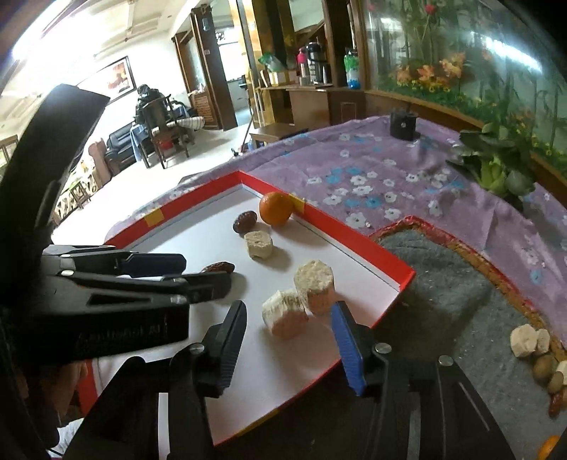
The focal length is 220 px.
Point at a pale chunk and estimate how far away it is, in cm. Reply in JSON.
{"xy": [285, 317], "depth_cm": 12.5}
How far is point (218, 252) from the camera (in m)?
0.21
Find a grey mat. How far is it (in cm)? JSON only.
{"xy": [446, 283], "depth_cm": 15.1}
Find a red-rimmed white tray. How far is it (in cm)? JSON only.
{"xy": [358, 240], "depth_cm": 17.0}
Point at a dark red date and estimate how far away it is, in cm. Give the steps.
Position in the image: (245, 221)
Edges: (237, 233), (253, 211)
Size in the image = sqrt((253 - 237)^2 + (233 - 211)^2) = 27 px
Real size ≈ 2.9 cm
Distance from the camera = focal length * real size / size in the image = 220 * 2.9 / 27 = 23.6 cm
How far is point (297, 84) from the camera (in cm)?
138.5
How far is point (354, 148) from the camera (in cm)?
35.1
